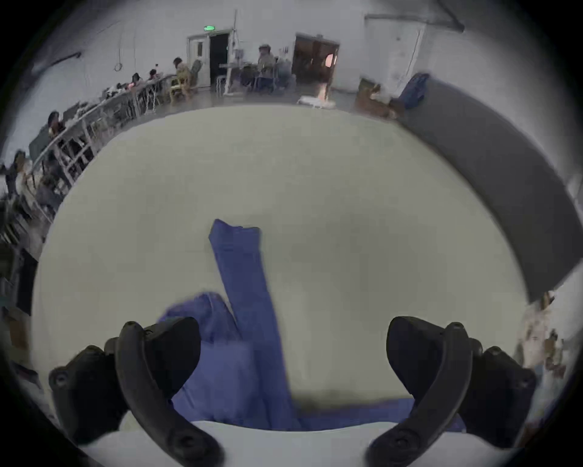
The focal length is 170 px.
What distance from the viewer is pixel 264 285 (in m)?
0.22

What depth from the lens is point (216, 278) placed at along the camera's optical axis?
0.701 ft

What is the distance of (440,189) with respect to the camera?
43.1 cm

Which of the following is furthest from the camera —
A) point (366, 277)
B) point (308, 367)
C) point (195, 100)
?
point (195, 100)

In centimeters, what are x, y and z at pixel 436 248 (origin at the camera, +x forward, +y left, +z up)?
(27.9, -30.2, -3.0)

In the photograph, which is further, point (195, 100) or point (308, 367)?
point (195, 100)

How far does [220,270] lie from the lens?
220 mm

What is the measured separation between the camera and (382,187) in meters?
0.37

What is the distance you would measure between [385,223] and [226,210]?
0.29 meters

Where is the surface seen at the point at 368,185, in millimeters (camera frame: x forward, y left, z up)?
(367, -177, 112)

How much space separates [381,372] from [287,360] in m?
0.12

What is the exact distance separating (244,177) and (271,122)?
365 millimetres

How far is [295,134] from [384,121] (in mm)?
788

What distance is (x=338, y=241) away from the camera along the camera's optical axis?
0.27 meters

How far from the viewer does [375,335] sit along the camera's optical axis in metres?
0.18

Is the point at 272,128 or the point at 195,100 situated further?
the point at 195,100

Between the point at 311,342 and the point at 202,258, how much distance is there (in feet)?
0.60

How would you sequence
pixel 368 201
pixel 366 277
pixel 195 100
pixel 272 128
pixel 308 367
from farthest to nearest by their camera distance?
1. pixel 195 100
2. pixel 272 128
3. pixel 368 201
4. pixel 366 277
5. pixel 308 367

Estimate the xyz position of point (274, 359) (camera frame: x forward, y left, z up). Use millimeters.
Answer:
(164, 20, -143)

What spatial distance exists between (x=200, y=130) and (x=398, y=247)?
2.264 ft

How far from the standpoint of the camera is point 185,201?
289 millimetres

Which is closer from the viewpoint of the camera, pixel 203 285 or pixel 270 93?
pixel 203 285

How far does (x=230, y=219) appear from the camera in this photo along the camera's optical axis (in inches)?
10.70
